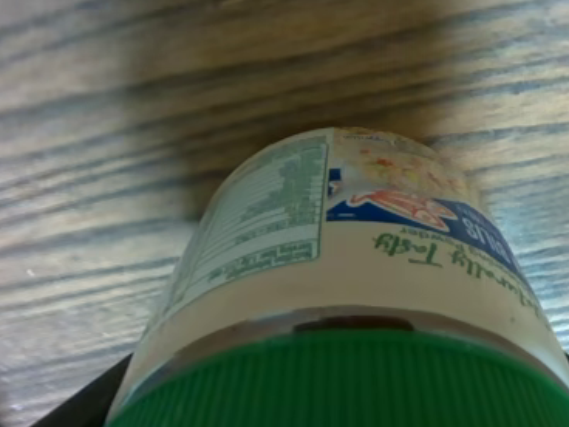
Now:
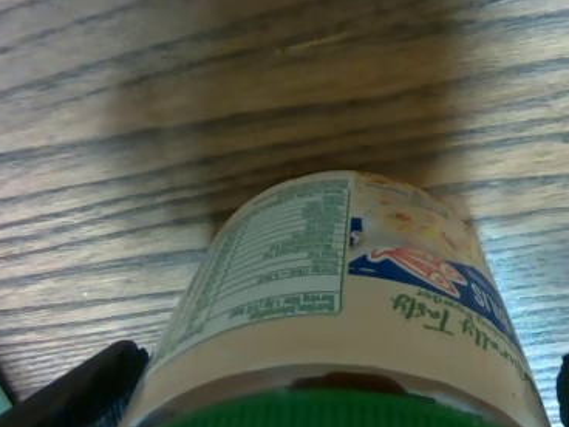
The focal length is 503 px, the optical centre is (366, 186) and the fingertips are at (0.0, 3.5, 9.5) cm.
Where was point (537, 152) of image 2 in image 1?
[486, 105]
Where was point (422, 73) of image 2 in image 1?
[363, 24]
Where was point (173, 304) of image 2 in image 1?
[124, 279]
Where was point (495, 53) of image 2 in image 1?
[436, 1]
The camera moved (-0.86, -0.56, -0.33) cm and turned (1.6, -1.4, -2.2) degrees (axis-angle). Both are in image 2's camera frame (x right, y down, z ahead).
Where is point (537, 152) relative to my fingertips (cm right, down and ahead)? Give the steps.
Match in image 1: (486, 105)
Lens distortion: small
With the camera's turn undone = (486, 105) rotated by (-1.6, 1.4, 2.2) degrees = (501, 124)
Disparity in x = 501 - 537 = -36 px
Pixels from centre = 501 - 366 = 135 px
Depth = (focal length * move right - pixels from centre * move ahead) / disparity = (503 * (-0.86) - 135 * (-0.33)) / (-36) = (-432.58 - (-44.55)) / (-36) = -388.03 / (-36) = 10.8 cm
Right of the camera = (x - centre x) * depth / focal length = (537 - 366) * 10.8 / 503 = 3.7 cm
Down from the camera = (y - centre y) * depth / focal length = (152 - 186) * 10.8 / 503 = -0.7 cm
Offset = (right, down, depth) - fingertips = (3.7, -0.7, 10.8) - (0.0, 3.5, 9.5) = (3.7, -4.2, 1.3) cm
Between the fingers? no
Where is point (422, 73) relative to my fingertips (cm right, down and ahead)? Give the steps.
Match in image 1: (363, 24)
Lens distortion: small
With the camera's turn undone = (363, 24) rotated by (-1.6, 1.4, 2.2) degrees = (381, 40)
Disparity in x = 381 - 422 = -41 px
Pixels from centre = 381 - 366 = 15 px
Depth = (focal length * move right - pixels from centre * move ahead) / disparity = (503 * (-0.86) - 15 * (-0.33)) / (-41) = (-432.58 - (-4.95)) / (-41) = -427.63 / (-41) = 10.4 cm
Right of the camera = (x - centre x) * depth / focal length = (422 - 366) * 10.4 / 503 = 1.2 cm
Down from the camera = (y - centre y) * depth / focal length = (73 - 186) * 10.4 / 503 = -2.3 cm
Offset = (right, down, depth) - fingertips = (1.2, -2.3, 10.4) - (0.0, 3.5, 9.5) = (1.2, -5.8, 0.9) cm
Between the fingers? no
